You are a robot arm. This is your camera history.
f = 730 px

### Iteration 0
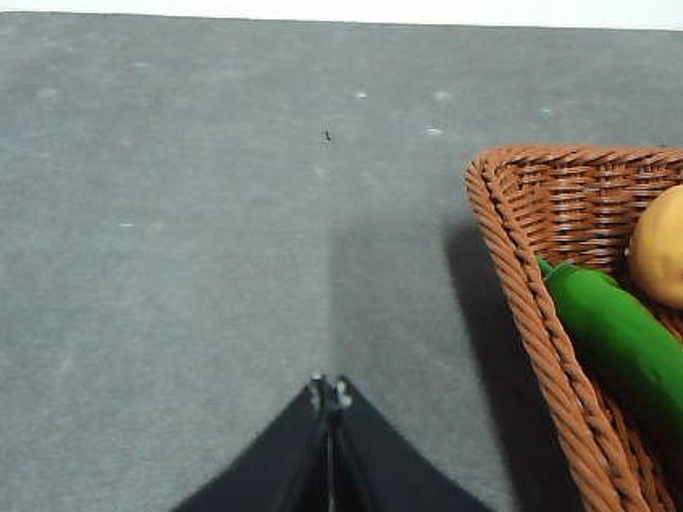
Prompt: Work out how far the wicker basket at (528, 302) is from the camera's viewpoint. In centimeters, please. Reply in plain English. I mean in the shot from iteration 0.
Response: Maybe 25.5 cm.

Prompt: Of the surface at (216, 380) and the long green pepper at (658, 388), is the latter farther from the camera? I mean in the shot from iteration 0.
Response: No.


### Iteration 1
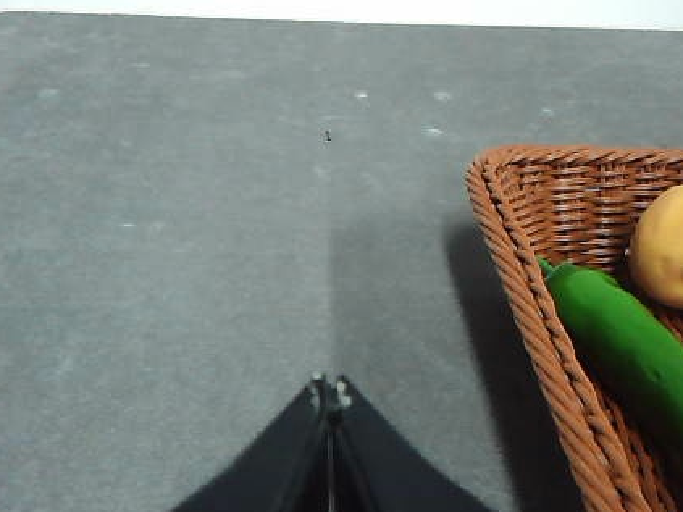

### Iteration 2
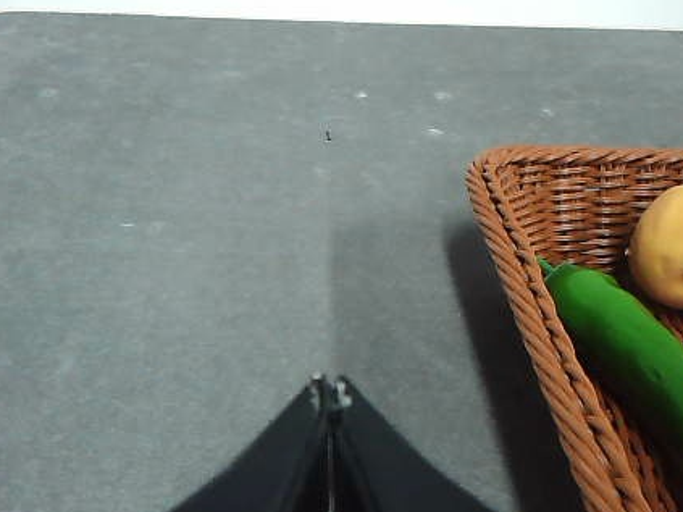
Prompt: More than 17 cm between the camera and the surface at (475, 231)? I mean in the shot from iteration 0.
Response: Yes.

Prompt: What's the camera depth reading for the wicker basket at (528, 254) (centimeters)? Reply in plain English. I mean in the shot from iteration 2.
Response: About 27.7 cm.

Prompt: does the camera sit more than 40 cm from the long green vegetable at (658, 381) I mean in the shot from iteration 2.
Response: No.

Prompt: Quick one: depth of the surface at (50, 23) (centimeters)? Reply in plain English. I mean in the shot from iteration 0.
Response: About 68.8 cm.

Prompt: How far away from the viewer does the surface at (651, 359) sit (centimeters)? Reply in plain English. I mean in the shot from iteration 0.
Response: The surface at (651, 359) sits about 26.4 cm away.

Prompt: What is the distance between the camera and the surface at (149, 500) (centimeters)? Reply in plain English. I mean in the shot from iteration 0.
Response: Close to 25.3 cm.

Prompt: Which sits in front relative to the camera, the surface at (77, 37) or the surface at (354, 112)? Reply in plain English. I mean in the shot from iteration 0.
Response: That would be the surface at (354, 112).

